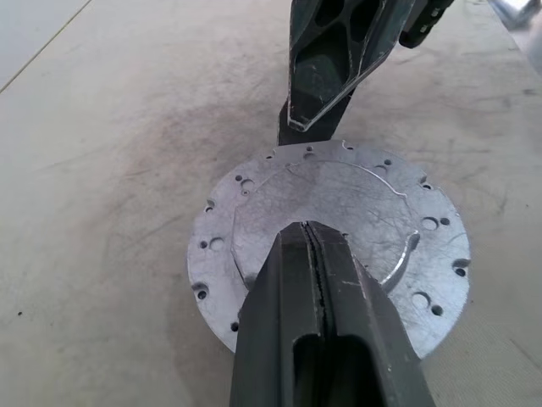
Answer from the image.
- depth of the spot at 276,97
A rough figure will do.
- 217 mm.
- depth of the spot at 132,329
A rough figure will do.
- 134 mm.
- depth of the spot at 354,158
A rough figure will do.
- 129 mm.
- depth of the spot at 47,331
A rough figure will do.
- 138 mm.
